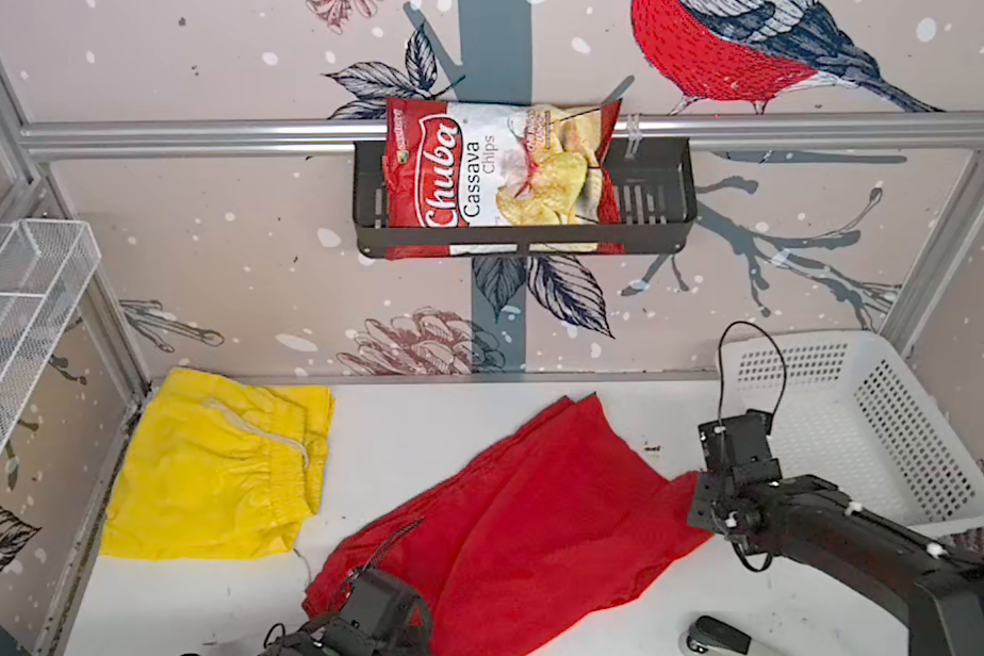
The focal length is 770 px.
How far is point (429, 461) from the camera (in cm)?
113.3
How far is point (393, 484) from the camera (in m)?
1.103
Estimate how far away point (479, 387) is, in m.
1.284
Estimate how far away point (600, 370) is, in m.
1.285
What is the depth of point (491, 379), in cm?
129.8
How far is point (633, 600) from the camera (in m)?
0.978
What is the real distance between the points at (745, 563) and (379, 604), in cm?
41.9
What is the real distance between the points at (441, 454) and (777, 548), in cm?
55.5
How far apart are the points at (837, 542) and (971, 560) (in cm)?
10.0
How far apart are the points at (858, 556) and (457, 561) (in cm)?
50.4
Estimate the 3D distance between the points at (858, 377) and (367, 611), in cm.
88.1
